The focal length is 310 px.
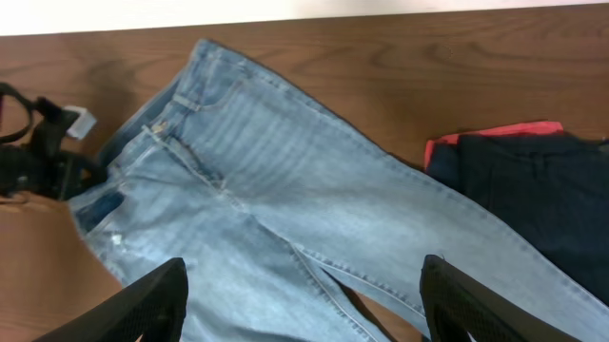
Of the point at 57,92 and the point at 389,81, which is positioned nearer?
the point at 389,81

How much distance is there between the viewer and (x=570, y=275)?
40.0 cm

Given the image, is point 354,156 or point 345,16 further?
point 345,16

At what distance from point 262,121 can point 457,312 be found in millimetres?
470

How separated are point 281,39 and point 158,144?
0.283m

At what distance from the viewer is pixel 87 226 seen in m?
0.458

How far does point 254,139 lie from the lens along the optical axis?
512 mm

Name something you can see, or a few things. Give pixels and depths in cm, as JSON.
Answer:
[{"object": "jeans", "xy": [285, 209], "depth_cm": 44.7}, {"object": "dark navy garment", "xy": [534, 199], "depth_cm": 42.4}]

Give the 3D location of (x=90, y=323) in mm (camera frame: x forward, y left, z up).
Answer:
(58, 40, -29)

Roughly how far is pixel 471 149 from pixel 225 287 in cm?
41.0

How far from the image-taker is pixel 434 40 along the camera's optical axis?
0.530 m

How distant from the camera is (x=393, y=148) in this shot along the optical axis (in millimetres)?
489

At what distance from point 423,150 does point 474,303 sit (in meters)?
0.449

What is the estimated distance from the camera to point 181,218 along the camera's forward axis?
457 millimetres

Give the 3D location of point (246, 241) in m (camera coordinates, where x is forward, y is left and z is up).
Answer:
(0.439, 0.078, -0.103)

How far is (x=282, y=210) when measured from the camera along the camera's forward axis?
1.469 feet

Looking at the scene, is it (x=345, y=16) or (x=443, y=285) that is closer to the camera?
(x=443, y=285)

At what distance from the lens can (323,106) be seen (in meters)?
0.516
